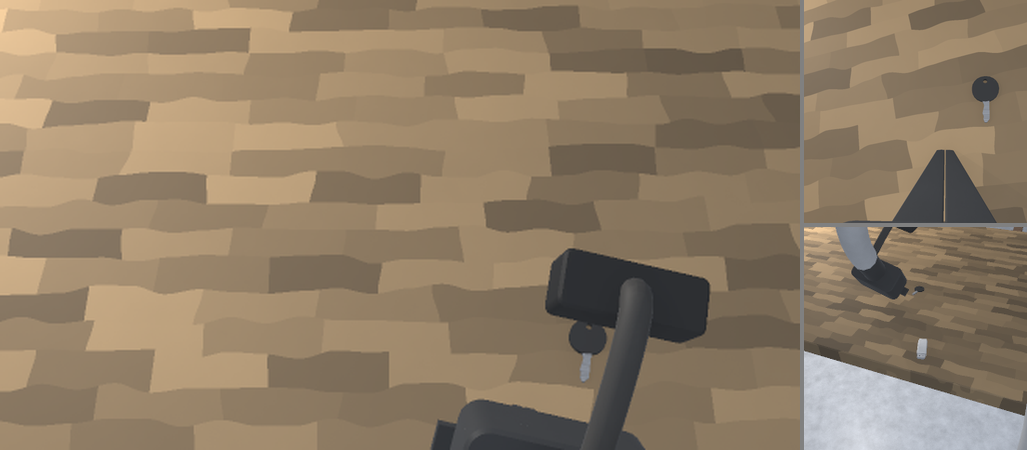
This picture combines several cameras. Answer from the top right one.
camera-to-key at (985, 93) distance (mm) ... 161
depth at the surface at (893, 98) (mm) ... 191
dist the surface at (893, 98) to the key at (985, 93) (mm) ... 88
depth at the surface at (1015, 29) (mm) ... 169
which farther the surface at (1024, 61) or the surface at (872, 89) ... surface at (872, 89)
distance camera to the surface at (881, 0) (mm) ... 226
